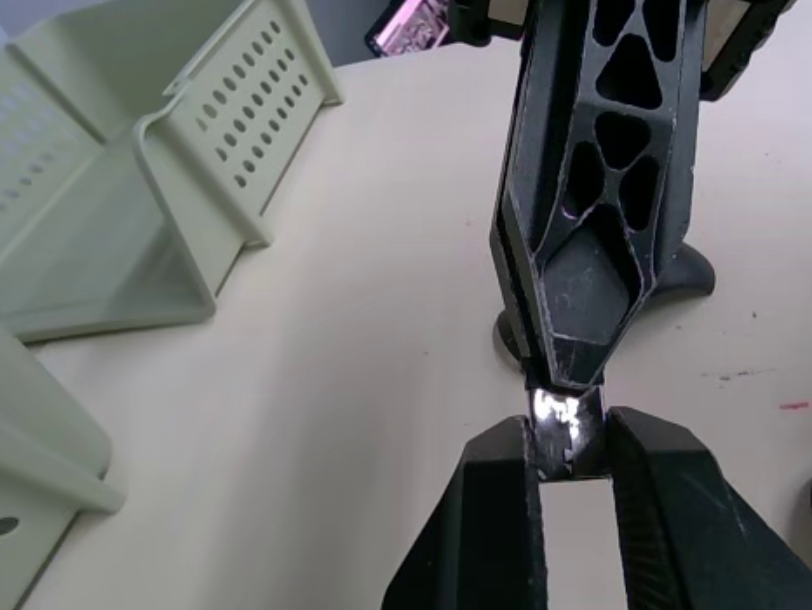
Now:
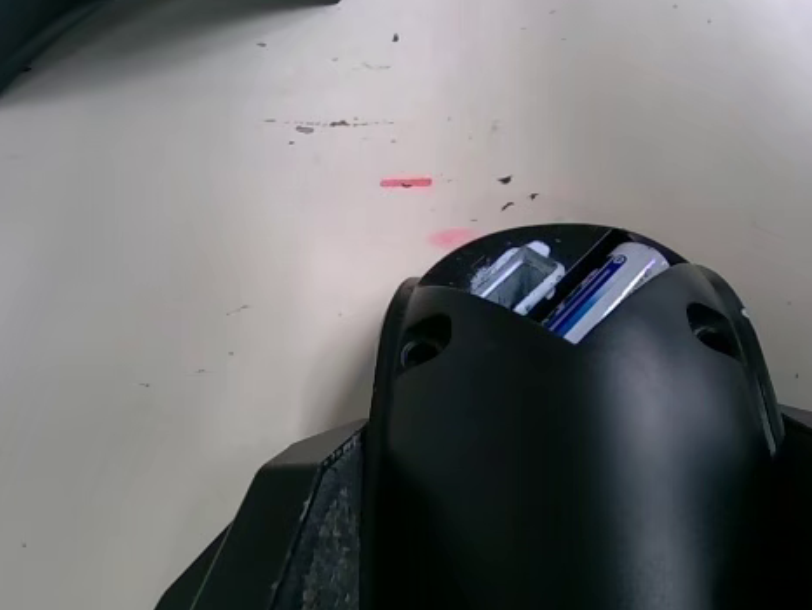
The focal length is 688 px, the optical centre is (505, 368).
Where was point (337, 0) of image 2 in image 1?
[710, 293]
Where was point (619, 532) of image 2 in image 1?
out of view
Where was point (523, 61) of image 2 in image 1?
out of view
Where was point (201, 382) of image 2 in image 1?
hidden
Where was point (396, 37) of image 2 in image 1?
[754, 314]
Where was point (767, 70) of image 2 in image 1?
out of view
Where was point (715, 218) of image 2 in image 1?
out of view
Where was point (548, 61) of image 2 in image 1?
out of view
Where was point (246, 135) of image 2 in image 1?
[693, 384]
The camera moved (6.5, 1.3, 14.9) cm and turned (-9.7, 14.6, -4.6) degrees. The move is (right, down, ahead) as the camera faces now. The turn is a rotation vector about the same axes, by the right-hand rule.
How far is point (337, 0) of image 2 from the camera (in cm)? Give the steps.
Same point in image 1: (710, 293)
Lens distortion: small
Corrected for the turn = (710, 293) rotated by (9.7, -14.6, 4.6) degrees = (542, 187)
Shift in x = 542 - 337 = 205 px
Pixels from centre = 542 - 505 = 37 px
Depth = (focal length * move right - pixels from centre * move ahead) / shift = (688 * 6.5 - 37 * 14.9) / 205 = (4472 - 551.3) / 205 = 3920.7 / 205 = 19.1 cm
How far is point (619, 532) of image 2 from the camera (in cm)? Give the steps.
Same point in image 1: out of view, so can't triangulate
Depth: about 7.7 cm
